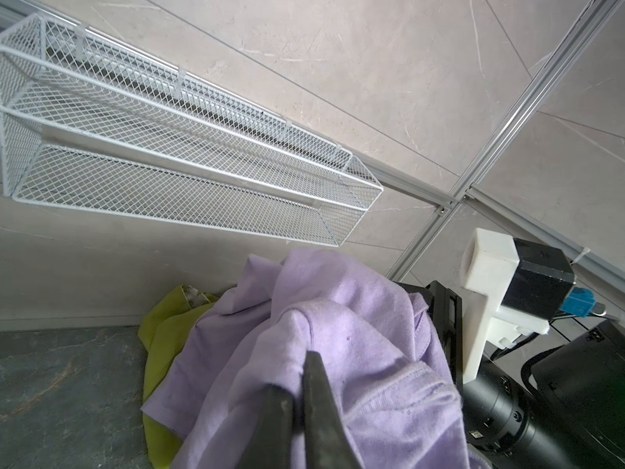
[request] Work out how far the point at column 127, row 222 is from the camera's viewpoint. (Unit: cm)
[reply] ~42.3 cm
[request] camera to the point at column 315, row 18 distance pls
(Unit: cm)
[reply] ~35.2 cm
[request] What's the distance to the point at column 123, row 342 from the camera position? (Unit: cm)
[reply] ~45.3 cm
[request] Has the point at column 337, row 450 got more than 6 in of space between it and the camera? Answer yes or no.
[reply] no
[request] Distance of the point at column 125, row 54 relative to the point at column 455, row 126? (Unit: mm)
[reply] ~628 mm
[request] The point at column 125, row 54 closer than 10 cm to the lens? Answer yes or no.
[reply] no
